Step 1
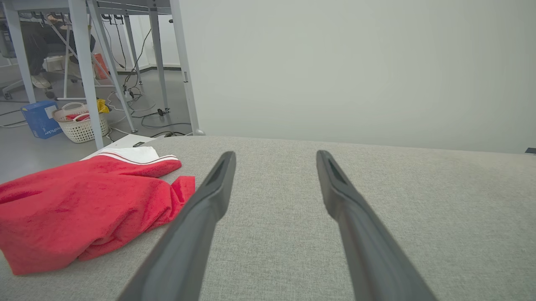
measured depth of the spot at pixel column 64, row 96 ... 1754 millimetres
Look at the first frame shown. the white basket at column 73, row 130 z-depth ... 1114 millimetres
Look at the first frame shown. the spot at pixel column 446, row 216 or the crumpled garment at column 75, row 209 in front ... the crumpled garment at column 75, row 209
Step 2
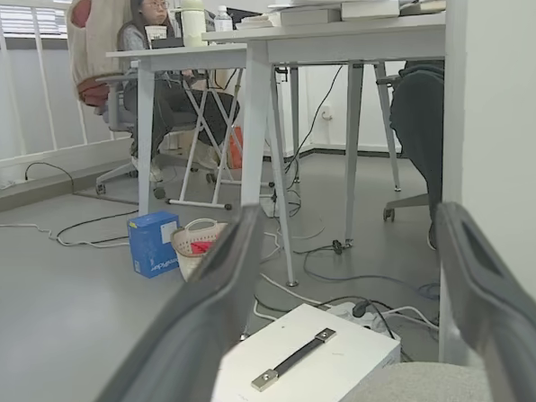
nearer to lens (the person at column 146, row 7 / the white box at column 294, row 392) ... the white box
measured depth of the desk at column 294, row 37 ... 865 millimetres
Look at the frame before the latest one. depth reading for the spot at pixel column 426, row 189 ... 320 millimetres
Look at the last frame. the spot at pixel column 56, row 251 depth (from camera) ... 1991 millimetres
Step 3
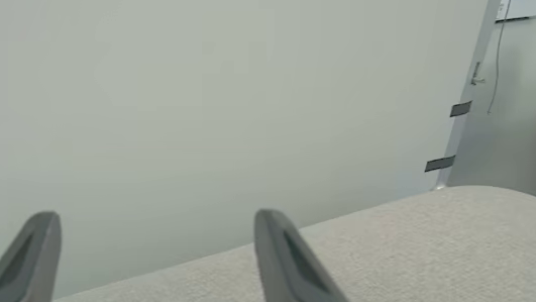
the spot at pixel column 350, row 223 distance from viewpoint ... 572 millimetres
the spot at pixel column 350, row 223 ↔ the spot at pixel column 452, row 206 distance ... 129 millimetres
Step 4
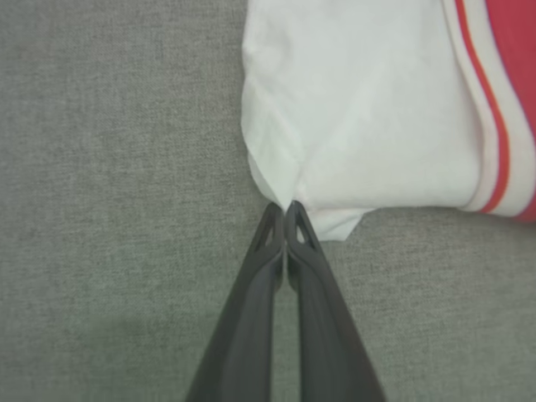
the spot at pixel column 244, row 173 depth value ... 109 millimetres
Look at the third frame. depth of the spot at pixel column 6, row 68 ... 466 millimetres
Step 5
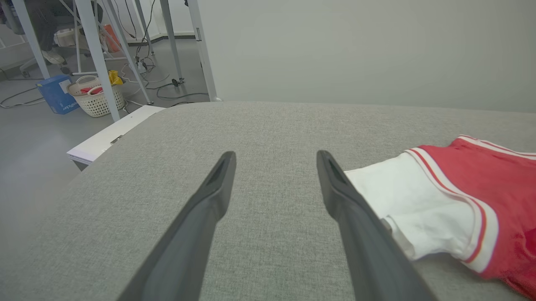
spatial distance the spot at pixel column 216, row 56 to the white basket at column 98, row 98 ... 907 millimetres
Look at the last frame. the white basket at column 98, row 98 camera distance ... 1087 millimetres
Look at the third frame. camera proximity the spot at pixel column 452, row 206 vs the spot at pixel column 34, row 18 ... the spot at pixel column 34, row 18
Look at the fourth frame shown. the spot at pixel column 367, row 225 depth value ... 109 millimetres
